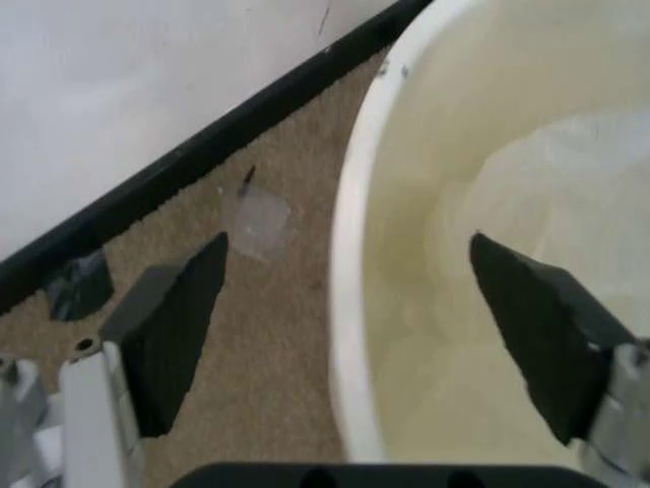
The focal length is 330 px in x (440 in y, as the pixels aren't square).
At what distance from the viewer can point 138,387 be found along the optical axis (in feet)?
0.257

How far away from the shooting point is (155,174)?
358 mm

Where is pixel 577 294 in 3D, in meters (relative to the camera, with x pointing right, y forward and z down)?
(0.068, 0.089, 0.009)

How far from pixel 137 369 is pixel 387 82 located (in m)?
0.115

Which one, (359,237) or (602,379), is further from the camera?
(359,237)

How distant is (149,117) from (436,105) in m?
0.271

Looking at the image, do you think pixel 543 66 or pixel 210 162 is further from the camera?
pixel 210 162

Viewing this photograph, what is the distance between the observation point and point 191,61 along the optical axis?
0.991 feet

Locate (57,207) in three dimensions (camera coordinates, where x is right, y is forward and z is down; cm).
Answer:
(-25.3, 31.4, -2.8)

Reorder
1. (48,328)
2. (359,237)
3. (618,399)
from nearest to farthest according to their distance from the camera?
1. (618,399)
2. (359,237)
3. (48,328)

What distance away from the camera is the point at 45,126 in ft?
0.848

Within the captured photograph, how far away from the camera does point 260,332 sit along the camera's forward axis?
0.365 meters

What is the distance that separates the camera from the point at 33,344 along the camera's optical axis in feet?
1.120

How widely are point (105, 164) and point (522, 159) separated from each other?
0.350 metres

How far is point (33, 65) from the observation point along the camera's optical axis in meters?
0.227

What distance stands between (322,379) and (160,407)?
0.288m

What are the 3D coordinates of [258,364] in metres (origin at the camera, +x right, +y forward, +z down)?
(-0.069, 0.357, 0.095)

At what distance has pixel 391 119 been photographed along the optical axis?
140 millimetres

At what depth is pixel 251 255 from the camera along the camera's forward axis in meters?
0.386

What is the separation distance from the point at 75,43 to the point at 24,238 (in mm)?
170

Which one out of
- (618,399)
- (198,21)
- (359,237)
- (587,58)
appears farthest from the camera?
(198,21)

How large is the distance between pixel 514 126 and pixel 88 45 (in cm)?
29.1

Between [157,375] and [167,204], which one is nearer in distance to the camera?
[157,375]
